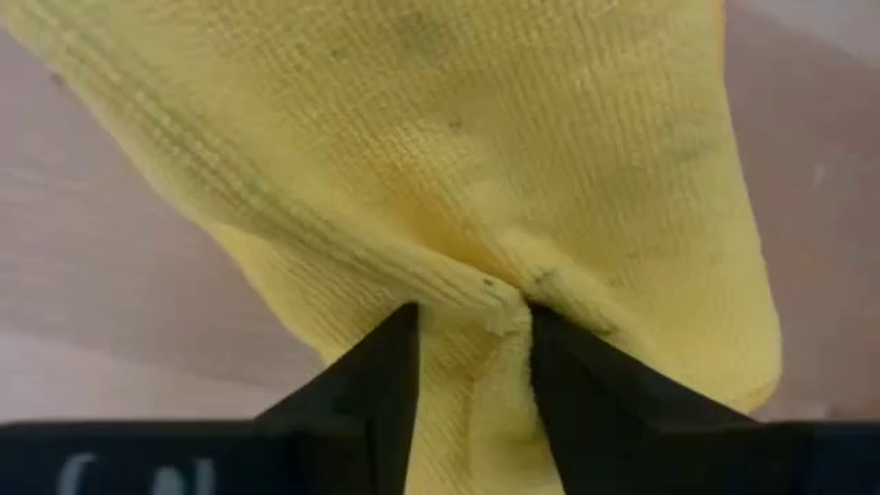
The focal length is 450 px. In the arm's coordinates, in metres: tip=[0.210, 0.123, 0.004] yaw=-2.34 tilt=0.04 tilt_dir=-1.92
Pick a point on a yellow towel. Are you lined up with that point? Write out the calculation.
Yellow towel: at (509, 297)
Spot straight below the gripper: (485, 325)
Error right in the picture ~ 0.003 m
Error up in the picture ~ 0.011 m
Picture right, in the arm's axes = (cos(yaw), sin(yaw)) = (cos(-2.34), sin(-2.34)) = (-0.696, -0.718)
Picture up, in the arm's axes = (-sin(yaw), cos(yaw)) = (0.718, -0.696)
Move = error right * picture right + error up * picture up = 0.003 * (-0.696, -0.718) + 0.011 * (0.718, -0.696) = (0.006, -0.010) m
Target = tip + move = (0.210, 0.123) + (0.006, -0.010) = (0.216, 0.113) m
Length of the move = sqrt(0.006**2 + (-0.010)**2) = 0.012 m
Lined up (within 0.02 m)? 0.012 < 0.02, so yes
